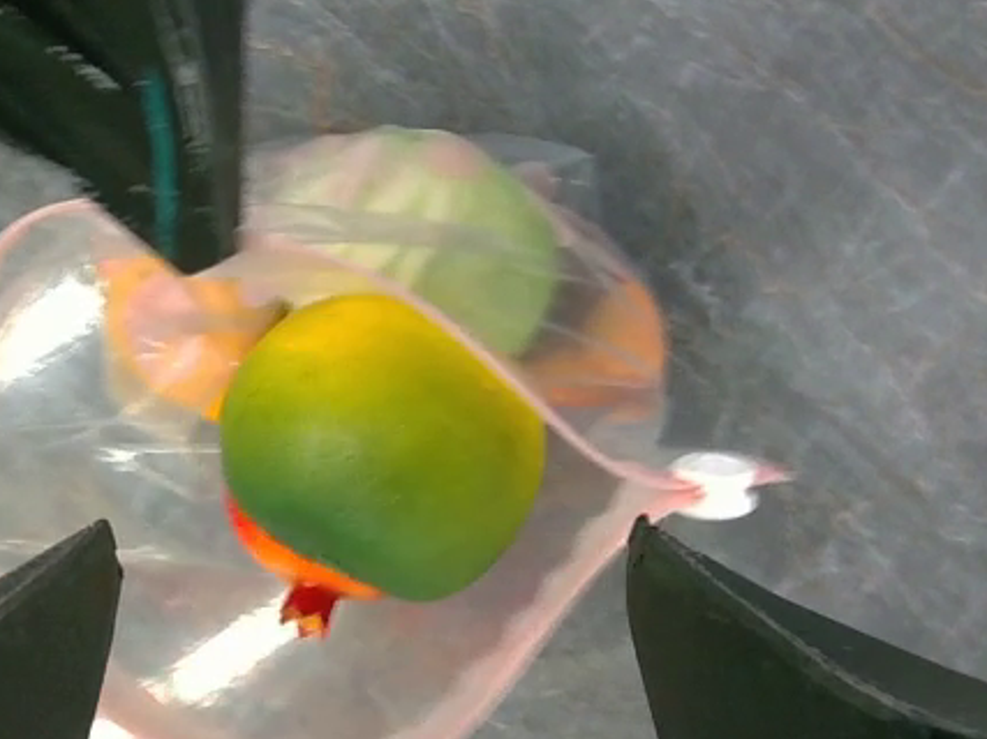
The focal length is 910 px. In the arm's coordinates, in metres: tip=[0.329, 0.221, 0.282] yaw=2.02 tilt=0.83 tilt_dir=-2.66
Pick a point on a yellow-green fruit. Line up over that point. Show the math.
Yellow-green fruit: at (382, 453)
Spot straight below the gripper: (377, 525)
Offset right in the image ≈ 0.002 m
Offset up in the image ≈ 0.015 m
Image right, in the arm's axes = (cos(yaw), sin(yaw)) = (cos(2.02), sin(2.02)) = (-0.434, 0.901)
Image up, in the arm's axes = (-sin(yaw), cos(yaw)) = (-0.901, -0.434)
Move = offset right × image right + offset up × image up = 0.002 × (-0.434, 0.901) + 0.015 × (-0.901, -0.434) = (-0.014, -0.005) m
Goal = tip + move = (0.329, 0.221) + (-0.014, -0.005) = (0.315, 0.216) m
Length of the move = √((-0.014)² + (-0.005)²) = 0.015 m
Lined up to begin with (within 0.02 m)? 0.015 < 0.02, so yes
